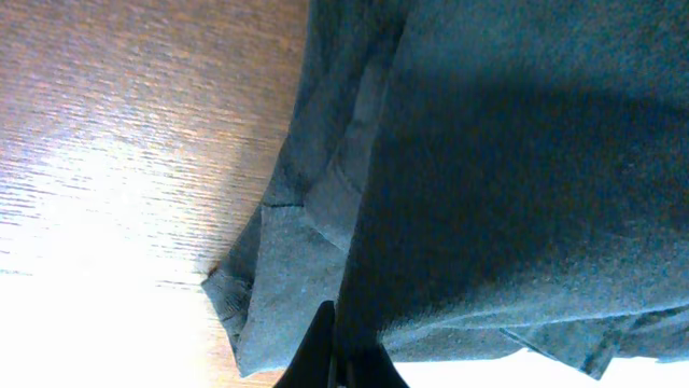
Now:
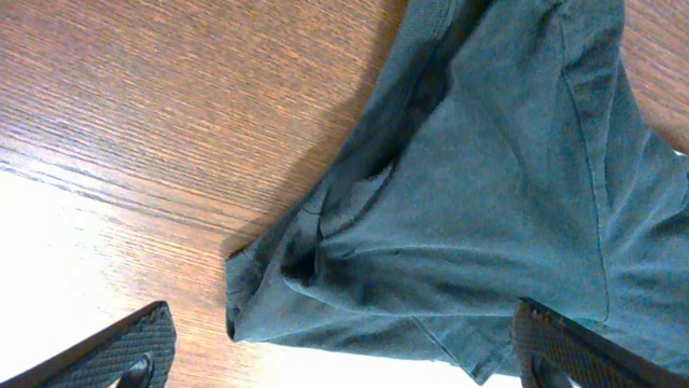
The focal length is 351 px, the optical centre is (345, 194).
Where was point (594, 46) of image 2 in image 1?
out of view
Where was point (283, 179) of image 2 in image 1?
[226, 220]
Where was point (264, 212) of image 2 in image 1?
[215, 261]
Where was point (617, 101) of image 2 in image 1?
out of view
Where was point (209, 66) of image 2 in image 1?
[73, 95]
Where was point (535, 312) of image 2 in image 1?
on the gripper
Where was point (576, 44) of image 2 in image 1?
out of view
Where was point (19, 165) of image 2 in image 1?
out of view
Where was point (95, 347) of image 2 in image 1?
on the gripper
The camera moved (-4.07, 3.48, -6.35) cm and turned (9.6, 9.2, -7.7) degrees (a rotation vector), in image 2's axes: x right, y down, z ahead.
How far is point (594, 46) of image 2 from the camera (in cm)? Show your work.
Same point in image 1: out of view, so can't triangulate
Depth ≈ 17.3 cm
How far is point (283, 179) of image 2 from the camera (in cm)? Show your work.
Same point in image 1: (226, 220)
Lens distortion: small
Corrected for the turn = (226, 220) rotated by (-9.6, -9.2, 7.7) degrees = (148, 263)
Parallax in x = 148 - 283 = -135 px
Pixels from centre = 148 - 345 = -197 px
Depth = (focal length · move right - pixels from centre · move ahead) / parallax = (351 · (-4.07) - (-197) · (-6.35)) / (-135) = (-1428.57 - 1250.95) / (-135) = -2679.52 / (-135) = 19.8 cm
